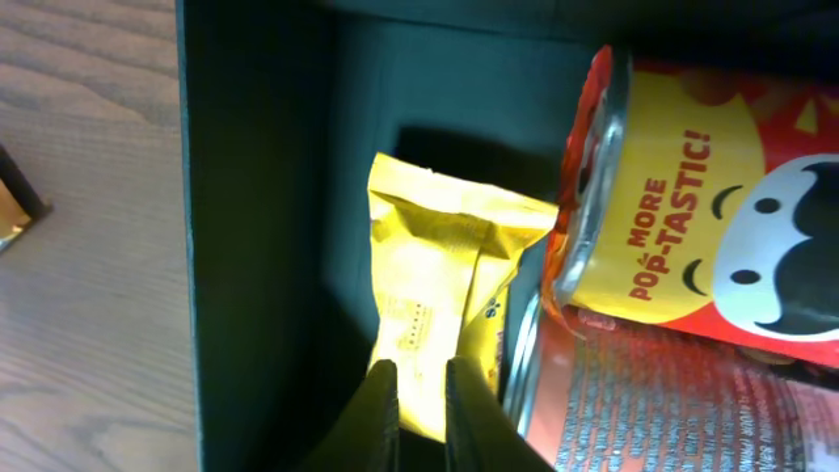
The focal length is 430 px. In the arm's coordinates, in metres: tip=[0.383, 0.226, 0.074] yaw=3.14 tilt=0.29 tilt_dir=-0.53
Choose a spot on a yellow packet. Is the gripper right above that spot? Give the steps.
Yellow packet: pixel (439, 283)
Spot straight below the gripper: (453, 300)
Error right in the picture ≈ -0.005 m
Error up in the picture ≈ 0.005 m
Picture right, in the arm's axes = (cos(yaw), sin(yaw)) = (cos(3.14), sin(3.14)) = (-1.000, 0.002)
Picture up, in the arm's axes = (-sin(yaw), cos(yaw)) = (-0.002, -1.000)
Move = error right × picture right + error up × picture up = -0.005 × (-1.000, 0.002) + 0.005 × (-0.002, -1.000) = (0.005, -0.005) m
Target = tip + move = (0.383, 0.226) + (0.005, -0.005) = (0.388, 0.221) m
Distance to move = √(0.005² + (-0.005)²) = 0.007 m
Lined up (within 0.02 m)? 0.007 < 0.02, so yes
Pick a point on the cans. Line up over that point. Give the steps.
Cans: pixel (709, 249)
Spot straight below the gripper: (453, 300)
Error right in the picture ≈ 0.057 m
Error up in the picture ≈ 0.034 m
Picture right, in the arm's axes = (cos(yaw), sin(yaw)) = (cos(3.14), sin(3.14)) = (-1.000, 0.002)
Picture up, in the arm's axes = (-sin(yaw), cos(yaw)) = (-0.002, -1.000)
Move = error right × picture right + error up × picture up = 0.057 × (-1.000, 0.002) + 0.034 × (-0.002, -1.000) = (-0.057, -0.034) m
Target = tip + move = (0.383, 0.226) + (-0.057, -0.034) = (0.326, 0.192) m
Distance to move = √((-0.057)² + (-0.034)²) = 0.066 m
Lined up before the move (within 0.02 m)? 0.066 ≥ 0.02, so no
